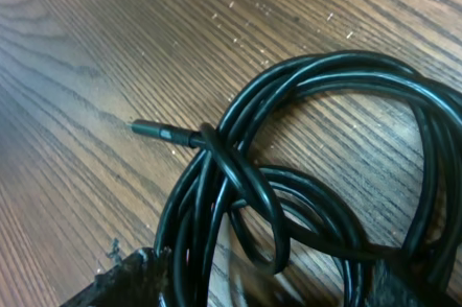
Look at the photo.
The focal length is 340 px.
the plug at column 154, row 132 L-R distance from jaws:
6.4 centimetres left
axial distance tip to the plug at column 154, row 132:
9.6 centimetres
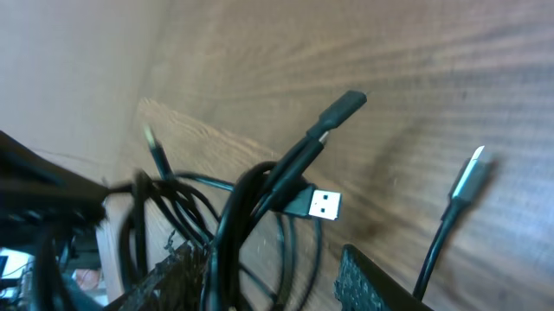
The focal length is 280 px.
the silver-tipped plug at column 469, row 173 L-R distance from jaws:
10.8 centimetres right
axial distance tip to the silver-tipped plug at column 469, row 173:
6.5 centimetres
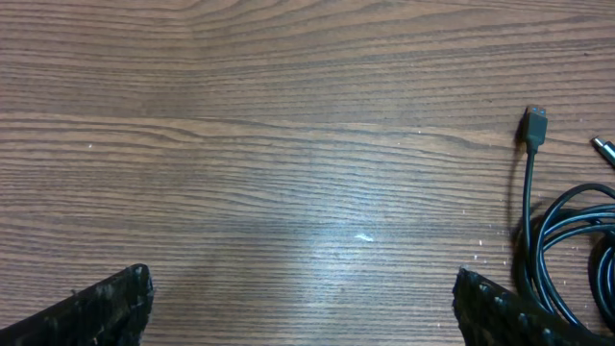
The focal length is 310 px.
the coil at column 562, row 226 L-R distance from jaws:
16.9 centimetres right
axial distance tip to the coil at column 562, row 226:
9.8 centimetres
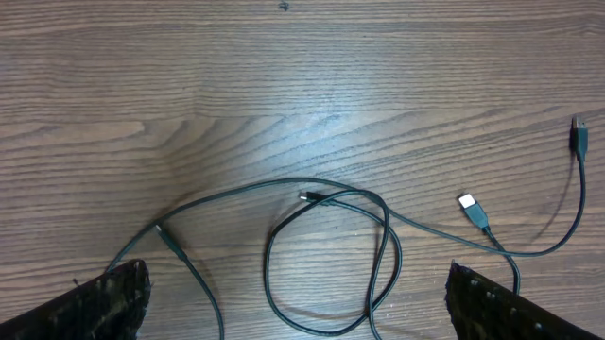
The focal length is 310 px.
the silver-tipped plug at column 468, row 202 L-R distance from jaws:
17.9 centimetres right
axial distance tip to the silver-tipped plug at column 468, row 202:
21.1 centimetres
